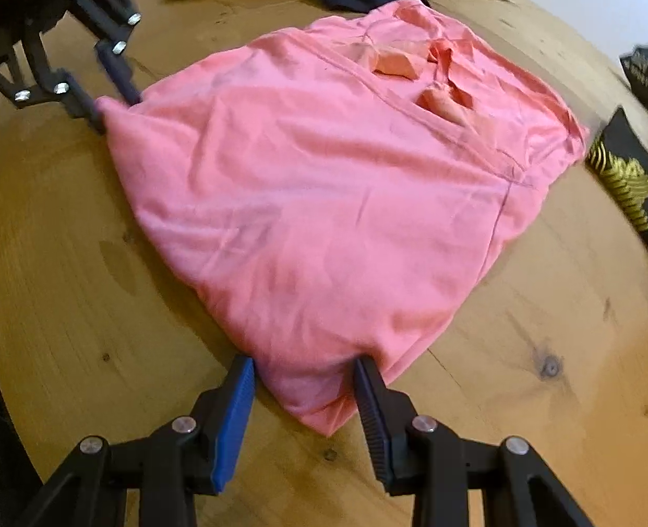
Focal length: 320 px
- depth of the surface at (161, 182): 14.9 cm.
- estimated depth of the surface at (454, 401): 12.7 cm.
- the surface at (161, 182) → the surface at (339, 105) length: 12.0 cm.
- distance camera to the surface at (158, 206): 14.4 cm.
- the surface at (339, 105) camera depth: 19.0 cm.
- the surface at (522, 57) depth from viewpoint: 35.4 cm.
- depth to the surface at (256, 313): 12.8 cm.
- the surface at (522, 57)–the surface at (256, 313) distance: 54.0 cm.
